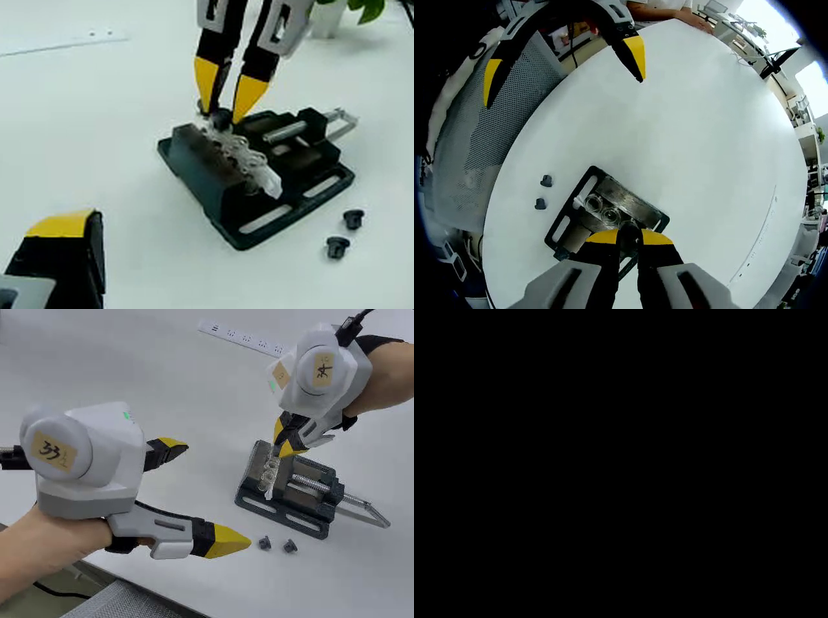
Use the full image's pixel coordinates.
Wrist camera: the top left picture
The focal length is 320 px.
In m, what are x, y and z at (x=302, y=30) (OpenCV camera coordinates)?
(0.061, -0.079, 0.184)

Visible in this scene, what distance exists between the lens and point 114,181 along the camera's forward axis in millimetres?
270

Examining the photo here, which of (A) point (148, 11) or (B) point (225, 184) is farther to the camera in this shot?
(A) point (148, 11)

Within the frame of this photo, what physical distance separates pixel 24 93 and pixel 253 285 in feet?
1.102

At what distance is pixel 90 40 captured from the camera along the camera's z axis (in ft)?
1.602

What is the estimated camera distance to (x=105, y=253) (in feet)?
0.710

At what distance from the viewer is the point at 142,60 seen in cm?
45.5

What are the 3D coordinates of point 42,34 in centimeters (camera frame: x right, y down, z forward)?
(-30.7, -18.9, 48.4)

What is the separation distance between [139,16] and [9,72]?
326 millimetres

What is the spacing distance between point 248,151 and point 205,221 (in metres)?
0.067

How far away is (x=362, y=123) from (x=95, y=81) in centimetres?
36.2

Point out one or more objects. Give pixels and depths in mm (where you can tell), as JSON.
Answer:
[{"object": "black vise", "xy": [286, 183]}, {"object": "white power strip", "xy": [45, 44], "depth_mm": 461}]

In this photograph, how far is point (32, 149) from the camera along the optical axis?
0.281 metres

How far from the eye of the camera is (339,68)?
1.736 ft

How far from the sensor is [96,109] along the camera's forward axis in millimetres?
346

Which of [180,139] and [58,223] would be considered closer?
[58,223]

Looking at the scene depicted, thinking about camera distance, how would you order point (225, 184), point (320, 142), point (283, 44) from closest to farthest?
1. point (283, 44)
2. point (225, 184)
3. point (320, 142)

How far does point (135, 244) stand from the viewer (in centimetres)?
22.7
